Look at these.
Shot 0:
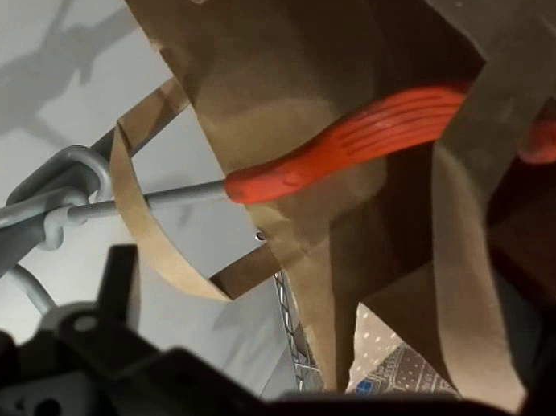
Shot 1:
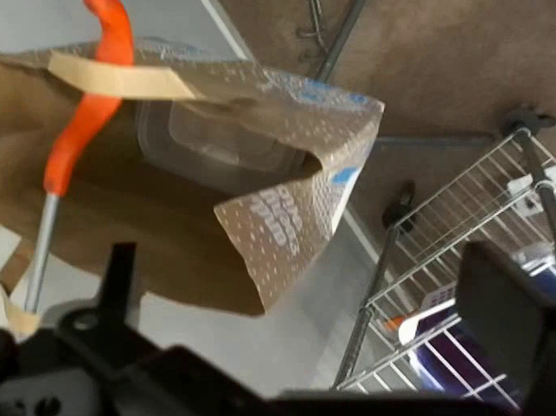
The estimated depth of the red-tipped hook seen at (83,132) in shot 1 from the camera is 34 cm.
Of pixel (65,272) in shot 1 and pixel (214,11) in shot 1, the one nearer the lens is pixel (65,272) in shot 1.
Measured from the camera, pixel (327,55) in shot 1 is 166 cm away.
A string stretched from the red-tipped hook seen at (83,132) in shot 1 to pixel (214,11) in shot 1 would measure 146 cm.
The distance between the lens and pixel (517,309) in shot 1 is 14 cm.
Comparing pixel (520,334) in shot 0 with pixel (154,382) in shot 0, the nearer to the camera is pixel (154,382) in shot 0.
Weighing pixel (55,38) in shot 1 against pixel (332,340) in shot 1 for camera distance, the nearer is pixel (55,38) in shot 1.
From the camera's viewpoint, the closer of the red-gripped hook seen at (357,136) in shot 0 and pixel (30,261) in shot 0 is the red-gripped hook seen at (357,136) in shot 0.
